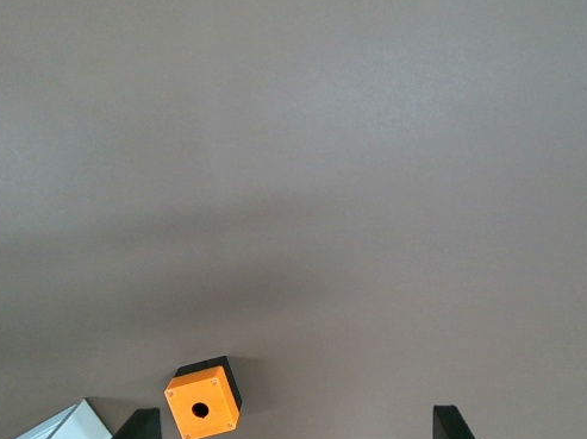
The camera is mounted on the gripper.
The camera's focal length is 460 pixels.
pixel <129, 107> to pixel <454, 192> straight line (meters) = 0.422
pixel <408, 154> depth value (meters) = 0.581
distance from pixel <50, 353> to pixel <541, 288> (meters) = 0.679
